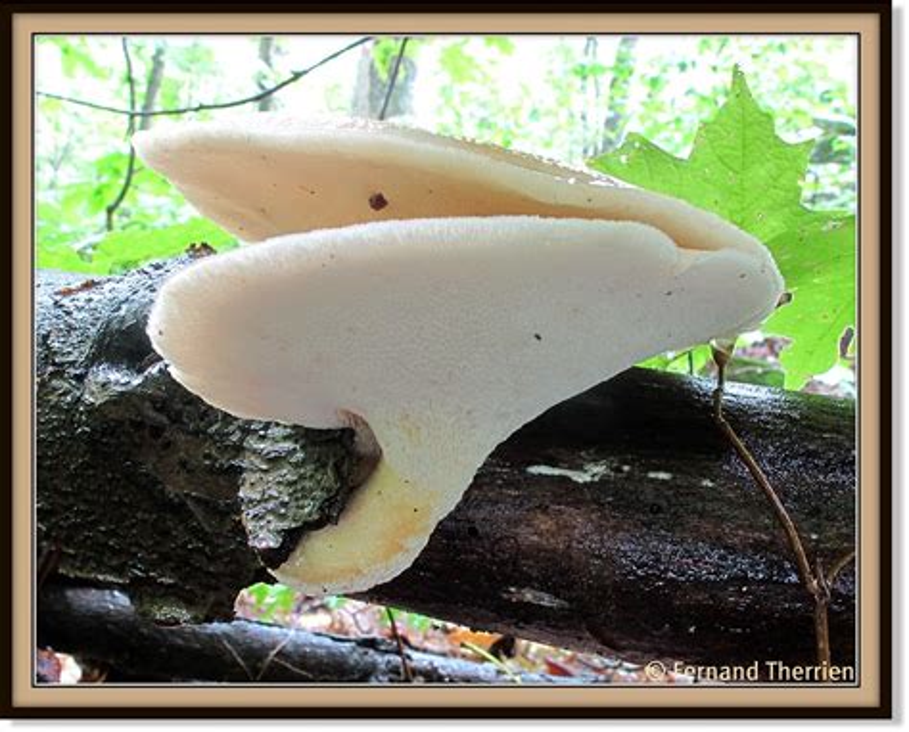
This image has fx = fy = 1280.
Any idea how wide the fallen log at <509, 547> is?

About 6.8 centimetres.

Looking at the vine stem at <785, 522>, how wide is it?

About 0.4 centimetres.

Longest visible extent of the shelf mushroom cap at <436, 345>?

About 15.8 centimetres.

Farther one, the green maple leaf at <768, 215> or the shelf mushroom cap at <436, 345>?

The green maple leaf.

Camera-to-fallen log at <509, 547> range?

About 41.8 centimetres.

